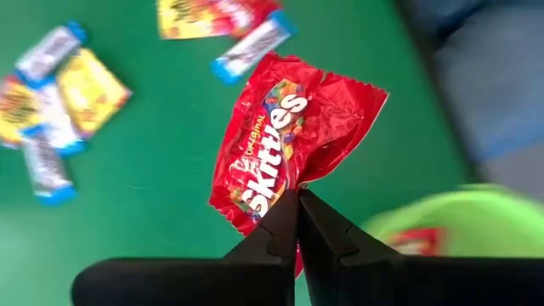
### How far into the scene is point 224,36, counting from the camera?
Estimated at 310mm.

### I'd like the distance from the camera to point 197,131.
Around 300mm.

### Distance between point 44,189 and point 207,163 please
~186mm

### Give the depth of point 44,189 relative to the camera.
Roughly 302mm from the viewpoint.

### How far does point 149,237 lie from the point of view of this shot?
The depth is 292mm.

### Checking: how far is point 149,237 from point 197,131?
I get 125mm.

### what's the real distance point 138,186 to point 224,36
Roughly 192mm in a straight line.

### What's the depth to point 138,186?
It's about 300mm away.

